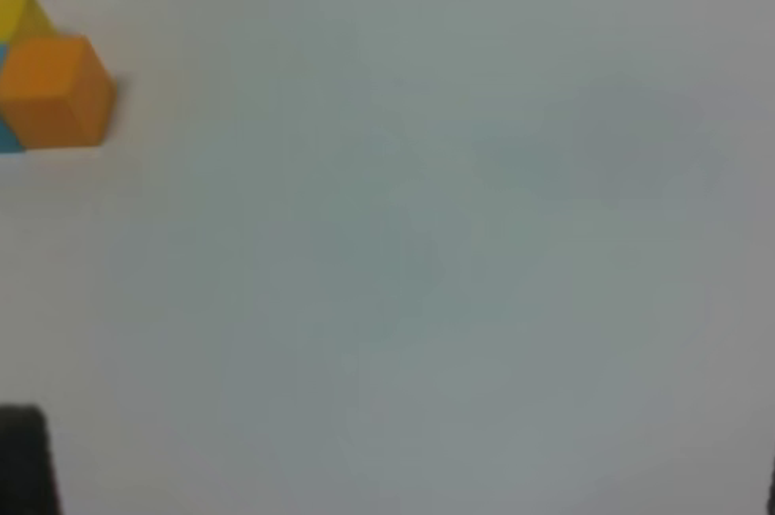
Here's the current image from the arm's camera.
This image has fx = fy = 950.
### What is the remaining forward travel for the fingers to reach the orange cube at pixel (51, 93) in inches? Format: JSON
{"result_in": 13.2}

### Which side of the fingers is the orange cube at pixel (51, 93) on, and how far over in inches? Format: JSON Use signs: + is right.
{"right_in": -5.9}

